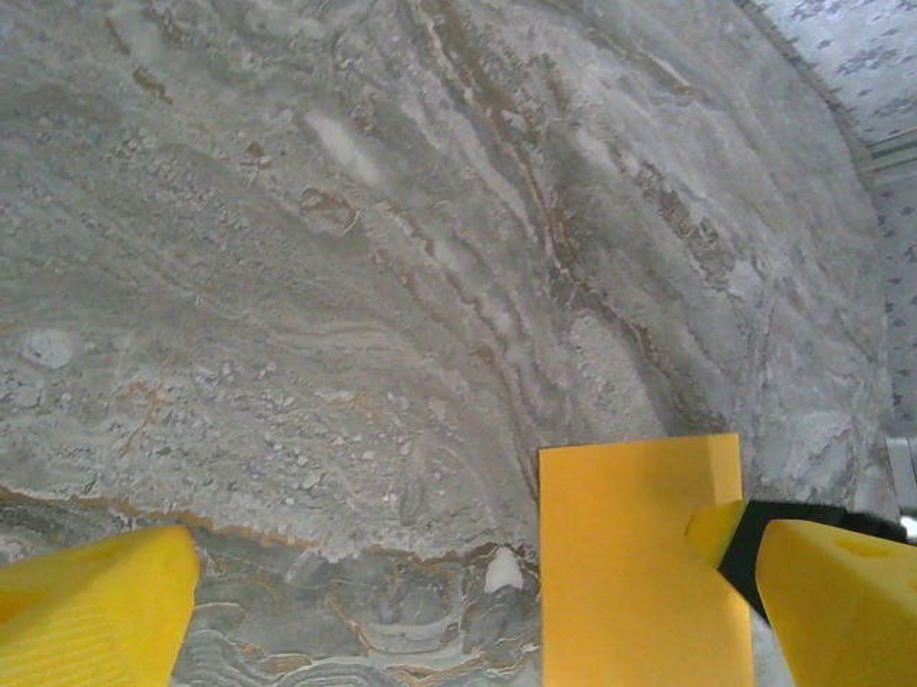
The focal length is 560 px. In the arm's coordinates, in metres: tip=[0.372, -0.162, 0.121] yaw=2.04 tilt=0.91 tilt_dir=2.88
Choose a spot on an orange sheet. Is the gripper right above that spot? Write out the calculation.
Orange sheet: at (638, 614)
Where the gripper would land: (251, 504)
Offset right in the image ≈ 0.185 m
Offset up in the image ≈ -0.062 m
Image right, in the arm's axes = (cos(yaw), sin(yaw)) = (cos(2.04), sin(2.04)) = (-0.452, 0.892)
Image up, in the arm's axes = (-sin(yaw), cos(yaw)) = (-0.892, -0.452)
Move = offset right × image right + offset up × image up = 0.185 × (-0.452, 0.892) + (-0.062) × (-0.892, -0.452) = (-0.028, 0.193) m
New position = tip + move = (0.372, -0.162) + (-0.028, 0.193) = (0.344, 0.031) m
Distance to move = √((-0.028)² + 0.193²) = 0.195 m
Lined up (within 0.02 m)? 0.195 ≥ 0.02, so no
